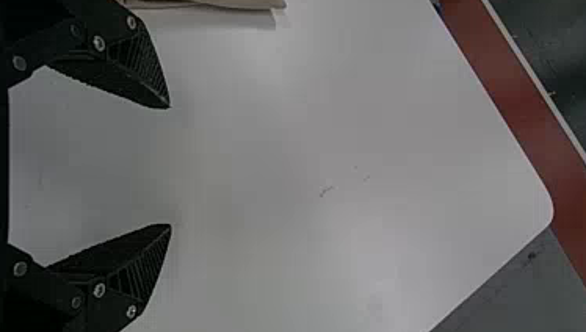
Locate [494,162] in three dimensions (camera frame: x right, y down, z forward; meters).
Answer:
(0.243, -0.005, 0.409)

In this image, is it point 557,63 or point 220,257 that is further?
point 557,63

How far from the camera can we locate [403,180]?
331mm

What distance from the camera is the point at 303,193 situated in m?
0.28

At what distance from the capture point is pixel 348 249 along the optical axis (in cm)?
27.4

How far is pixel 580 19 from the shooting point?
3.51 meters

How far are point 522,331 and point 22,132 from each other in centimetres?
187.4

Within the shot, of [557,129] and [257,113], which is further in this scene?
[557,129]

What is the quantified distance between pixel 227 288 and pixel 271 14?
260mm

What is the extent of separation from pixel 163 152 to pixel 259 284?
0.371ft

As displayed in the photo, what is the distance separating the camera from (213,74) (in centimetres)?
28.2

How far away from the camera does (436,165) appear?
36.0 centimetres

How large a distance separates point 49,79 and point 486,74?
2572mm

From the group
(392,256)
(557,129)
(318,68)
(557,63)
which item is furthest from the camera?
(557,63)

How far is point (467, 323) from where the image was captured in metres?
1.36

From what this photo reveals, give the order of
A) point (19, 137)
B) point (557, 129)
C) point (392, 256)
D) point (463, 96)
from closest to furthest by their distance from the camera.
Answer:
point (19, 137), point (392, 256), point (463, 96), point (557, 129)

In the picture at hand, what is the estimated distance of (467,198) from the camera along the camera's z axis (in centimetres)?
36.2

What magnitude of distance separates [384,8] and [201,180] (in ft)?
1.10

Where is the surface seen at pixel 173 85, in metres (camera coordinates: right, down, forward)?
(-0.093, -0.062, 0.262)

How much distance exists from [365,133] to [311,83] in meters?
0.07

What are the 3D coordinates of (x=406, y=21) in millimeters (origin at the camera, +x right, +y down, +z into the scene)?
(149, -190, 443)

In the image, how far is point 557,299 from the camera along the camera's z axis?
5.447 ft

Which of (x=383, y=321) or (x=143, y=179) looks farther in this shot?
(x=383, y=321)
